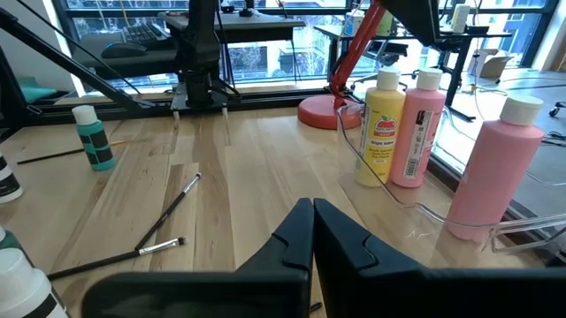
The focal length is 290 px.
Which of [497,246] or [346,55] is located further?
[346,55]

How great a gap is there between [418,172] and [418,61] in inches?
150.34

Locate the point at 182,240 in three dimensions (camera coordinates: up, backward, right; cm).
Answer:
(-9.3, -32.7, -12.1)

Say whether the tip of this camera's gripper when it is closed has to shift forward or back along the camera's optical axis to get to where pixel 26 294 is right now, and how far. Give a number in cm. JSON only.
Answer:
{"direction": "forward", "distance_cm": 8.1}

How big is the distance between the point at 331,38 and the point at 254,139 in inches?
85.43

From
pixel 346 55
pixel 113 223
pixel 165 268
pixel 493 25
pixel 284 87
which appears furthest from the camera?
pixel 493 25

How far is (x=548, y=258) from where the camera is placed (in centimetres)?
30.3

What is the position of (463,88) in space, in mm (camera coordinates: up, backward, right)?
(870, -3496, 2152)

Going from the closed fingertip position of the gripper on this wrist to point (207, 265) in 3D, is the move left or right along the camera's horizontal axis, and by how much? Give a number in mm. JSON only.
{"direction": "left", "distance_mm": 95}

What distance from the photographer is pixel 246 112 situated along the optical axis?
26.64 inches

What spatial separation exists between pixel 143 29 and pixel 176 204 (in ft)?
3.303

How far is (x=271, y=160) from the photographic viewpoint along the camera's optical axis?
487 millimetres

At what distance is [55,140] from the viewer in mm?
538

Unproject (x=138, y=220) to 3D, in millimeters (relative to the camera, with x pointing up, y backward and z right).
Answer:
(-76, -356, -187)

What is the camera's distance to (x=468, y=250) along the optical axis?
32.0 centimetres

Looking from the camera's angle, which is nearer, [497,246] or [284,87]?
[497,246]

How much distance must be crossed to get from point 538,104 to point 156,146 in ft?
1.772

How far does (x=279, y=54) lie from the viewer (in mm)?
3404

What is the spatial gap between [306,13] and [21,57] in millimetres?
2928

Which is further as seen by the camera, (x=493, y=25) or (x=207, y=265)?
(x=493, y=25)

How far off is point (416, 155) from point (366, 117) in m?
0.087

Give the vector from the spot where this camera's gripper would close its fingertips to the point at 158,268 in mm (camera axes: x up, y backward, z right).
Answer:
(-95, -185, -145)

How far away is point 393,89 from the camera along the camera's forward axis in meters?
0.356

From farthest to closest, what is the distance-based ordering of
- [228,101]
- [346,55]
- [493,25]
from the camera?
[493,25] → [228,101] → [346,55]

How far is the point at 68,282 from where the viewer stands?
0.280 metres

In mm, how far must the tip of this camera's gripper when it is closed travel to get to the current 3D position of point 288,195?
296

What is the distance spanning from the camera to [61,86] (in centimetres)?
297.6
